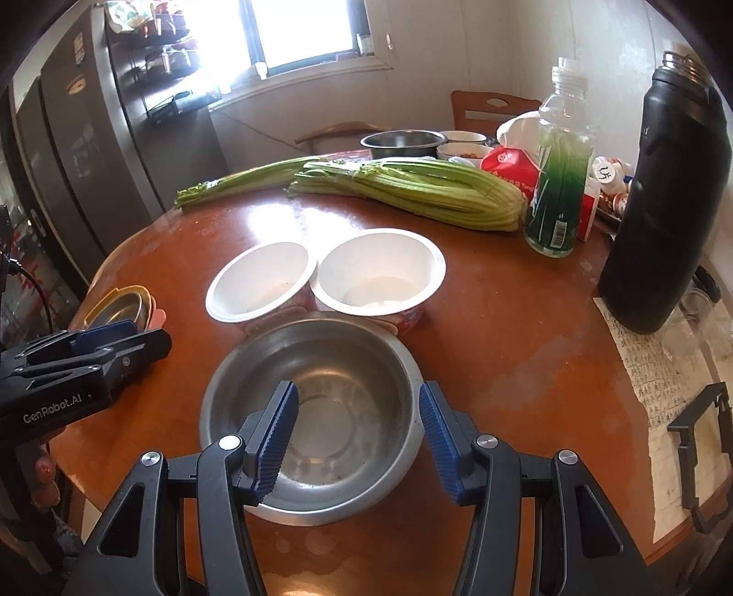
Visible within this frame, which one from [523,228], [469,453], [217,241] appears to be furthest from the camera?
[217,241]

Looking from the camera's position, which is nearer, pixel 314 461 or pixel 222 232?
pixel 314 461

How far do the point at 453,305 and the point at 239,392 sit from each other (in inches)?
7.76

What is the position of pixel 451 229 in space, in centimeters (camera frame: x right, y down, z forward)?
(11.5, -10.8, 33.8)

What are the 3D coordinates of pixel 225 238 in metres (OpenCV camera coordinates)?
(-0.226, -0.125, 0.419)

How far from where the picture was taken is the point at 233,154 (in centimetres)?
121.9

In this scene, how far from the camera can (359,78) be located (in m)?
0.95

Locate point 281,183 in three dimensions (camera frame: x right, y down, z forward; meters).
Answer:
(-0.166, -0.267, 0.521)

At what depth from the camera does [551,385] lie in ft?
0.60

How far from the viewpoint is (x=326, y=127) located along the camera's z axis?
113.6cm

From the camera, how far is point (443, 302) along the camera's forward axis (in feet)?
0.84

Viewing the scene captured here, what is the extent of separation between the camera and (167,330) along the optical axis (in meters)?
0.29

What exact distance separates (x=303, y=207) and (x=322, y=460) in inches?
15.46

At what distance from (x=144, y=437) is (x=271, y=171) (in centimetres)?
52.8

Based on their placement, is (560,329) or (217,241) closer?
(560,329)

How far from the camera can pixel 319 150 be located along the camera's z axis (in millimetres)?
1227

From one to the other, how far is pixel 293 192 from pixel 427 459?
0.49m

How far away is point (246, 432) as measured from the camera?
80 mm

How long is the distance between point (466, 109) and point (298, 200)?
901 millimetres

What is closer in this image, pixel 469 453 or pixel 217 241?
pixel 469 453

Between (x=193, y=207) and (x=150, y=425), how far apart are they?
0.57 metres

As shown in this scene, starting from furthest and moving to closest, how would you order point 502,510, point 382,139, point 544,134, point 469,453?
point 382,139 > point 544,134 > point 469,453 > point 502,510

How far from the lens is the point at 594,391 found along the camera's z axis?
6.57 inches
